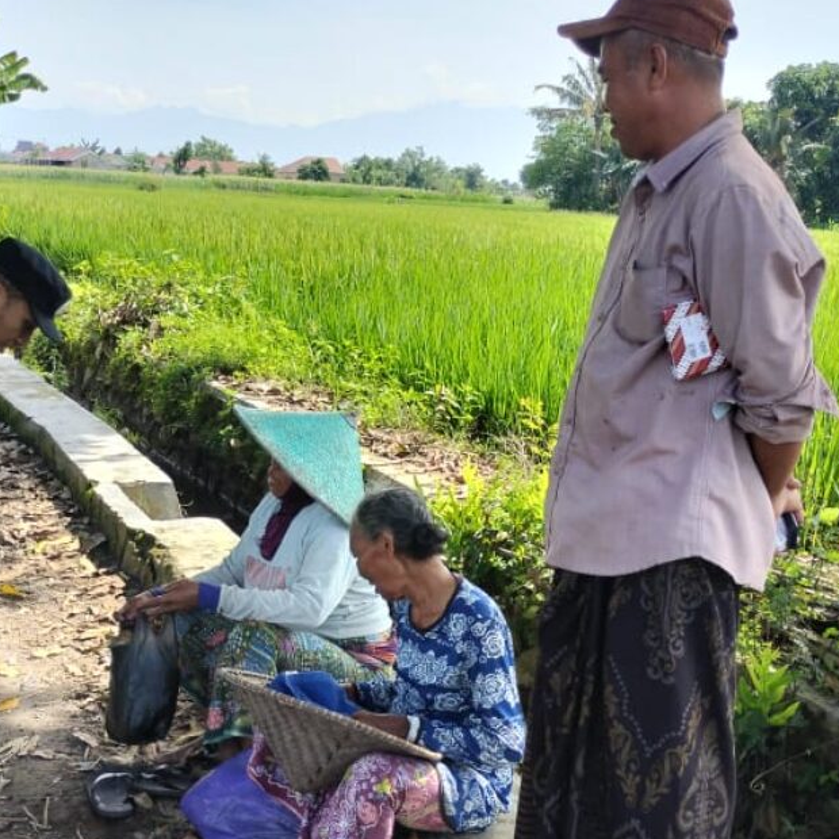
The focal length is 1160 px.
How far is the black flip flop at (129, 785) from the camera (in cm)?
300.6
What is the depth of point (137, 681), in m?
3.05
